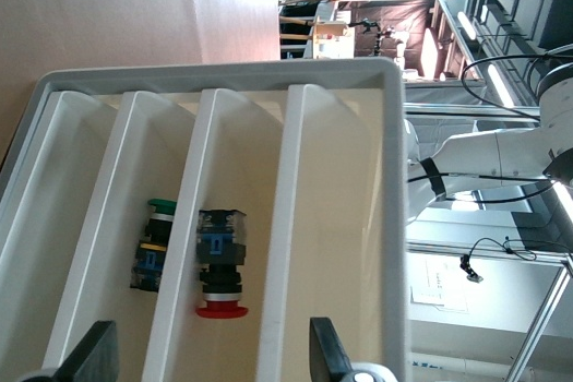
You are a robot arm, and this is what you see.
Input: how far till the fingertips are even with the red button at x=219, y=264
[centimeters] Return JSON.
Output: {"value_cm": 13.4}
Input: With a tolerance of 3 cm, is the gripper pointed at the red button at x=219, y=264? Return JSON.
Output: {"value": true}
